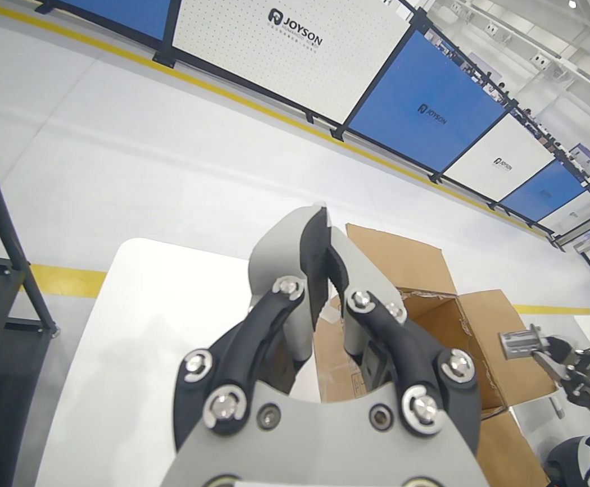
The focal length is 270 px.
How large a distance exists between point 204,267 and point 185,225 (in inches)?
32.74

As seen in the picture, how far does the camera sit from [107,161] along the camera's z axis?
1297 millimetres

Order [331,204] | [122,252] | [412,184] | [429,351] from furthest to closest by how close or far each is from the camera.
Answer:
1. [412,184]
2. [331,204]
3. [122,252]
4. [429,351]

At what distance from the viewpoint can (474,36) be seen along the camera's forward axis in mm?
4018

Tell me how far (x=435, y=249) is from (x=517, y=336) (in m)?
0.27

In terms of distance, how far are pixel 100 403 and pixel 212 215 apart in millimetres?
1077

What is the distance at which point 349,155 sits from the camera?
93.00 inches

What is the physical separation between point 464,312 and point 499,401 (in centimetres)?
16.8

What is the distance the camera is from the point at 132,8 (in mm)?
1622

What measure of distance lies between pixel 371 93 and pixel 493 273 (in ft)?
6.53

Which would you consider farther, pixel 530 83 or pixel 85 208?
pixel 530 83

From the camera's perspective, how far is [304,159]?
200.3 centimetres

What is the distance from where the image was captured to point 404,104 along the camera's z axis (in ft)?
7.34

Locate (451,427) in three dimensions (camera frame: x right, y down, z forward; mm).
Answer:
(34, 41, 56)

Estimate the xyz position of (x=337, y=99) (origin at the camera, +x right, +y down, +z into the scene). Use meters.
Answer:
(0.362, -1.232, 2.183)

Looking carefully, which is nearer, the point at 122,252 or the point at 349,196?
the point at 122,252

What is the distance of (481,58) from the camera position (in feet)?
12.85

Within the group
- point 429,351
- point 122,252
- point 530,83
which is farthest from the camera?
point 530,83

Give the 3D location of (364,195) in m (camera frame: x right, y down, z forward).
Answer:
(0.561, -0.390, 2.104)

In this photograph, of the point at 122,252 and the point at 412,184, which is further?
the point at 412,184

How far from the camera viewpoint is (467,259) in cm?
224.8

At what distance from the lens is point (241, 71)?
1.98 metres

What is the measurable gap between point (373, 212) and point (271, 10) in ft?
5.08
